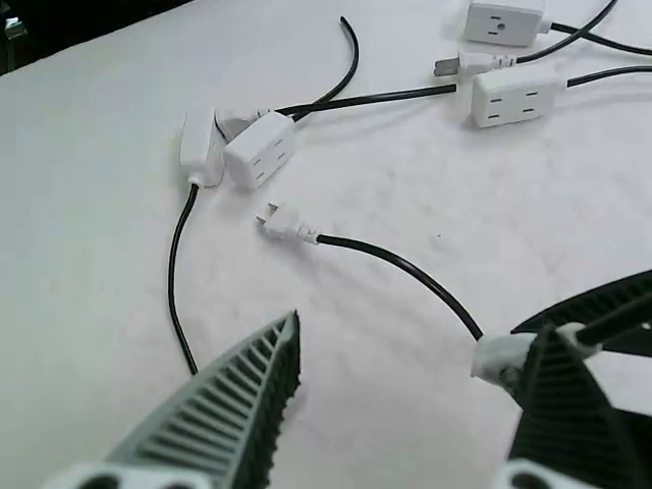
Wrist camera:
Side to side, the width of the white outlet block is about 3.2 centimetres.
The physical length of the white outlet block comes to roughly 5.4 centimetres.
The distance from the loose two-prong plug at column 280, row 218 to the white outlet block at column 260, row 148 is 4.8 centimetres.
